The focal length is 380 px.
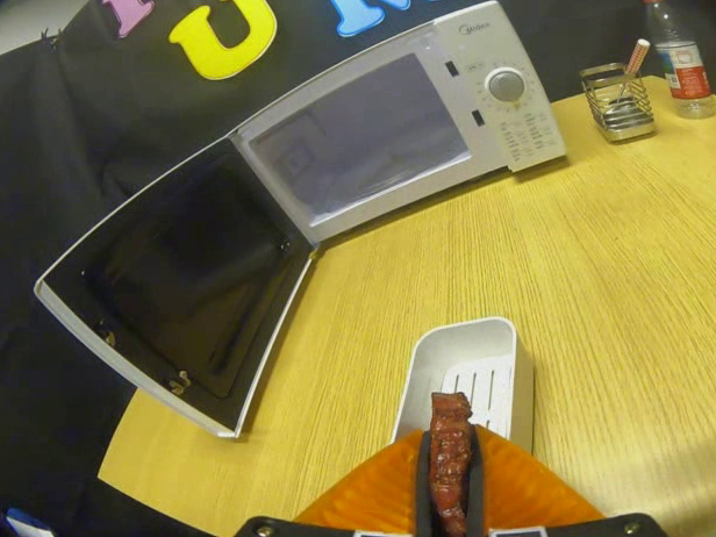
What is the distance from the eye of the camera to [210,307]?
0.37 m

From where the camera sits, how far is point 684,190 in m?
0.24

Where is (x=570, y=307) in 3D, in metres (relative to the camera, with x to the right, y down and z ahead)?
(0.148, 0.031, 0.237)

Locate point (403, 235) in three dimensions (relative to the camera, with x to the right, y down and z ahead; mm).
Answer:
(56, -47, 467)

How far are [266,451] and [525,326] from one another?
26.1cm

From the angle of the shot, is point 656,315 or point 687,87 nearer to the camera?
point 656,315

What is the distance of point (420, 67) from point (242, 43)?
65.5 centimetres

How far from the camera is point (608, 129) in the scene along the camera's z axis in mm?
360

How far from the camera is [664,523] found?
0.305 ft

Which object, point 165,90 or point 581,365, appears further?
point 165,90

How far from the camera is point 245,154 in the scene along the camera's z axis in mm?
496

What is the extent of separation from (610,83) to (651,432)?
41.8 centimetres

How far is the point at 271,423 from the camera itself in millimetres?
334

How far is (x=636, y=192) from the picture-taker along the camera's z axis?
280mm

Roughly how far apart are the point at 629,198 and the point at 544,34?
566 millimetres

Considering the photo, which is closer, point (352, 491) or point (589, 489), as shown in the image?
point (352, 491)

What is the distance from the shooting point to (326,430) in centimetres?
28.7

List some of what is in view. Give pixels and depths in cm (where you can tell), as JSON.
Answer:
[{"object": "white tray", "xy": [467, 378], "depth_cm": 23.9}, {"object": "orange plate", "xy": [380, 495], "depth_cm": 9.1}, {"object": "wire holder", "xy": [617, 101]}, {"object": "microwave", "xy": [405, 122], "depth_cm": 44.8}, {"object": "bottle", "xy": [679, 58], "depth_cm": 25.9}, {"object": "wooden table", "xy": [682, 290], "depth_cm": 18.3}]
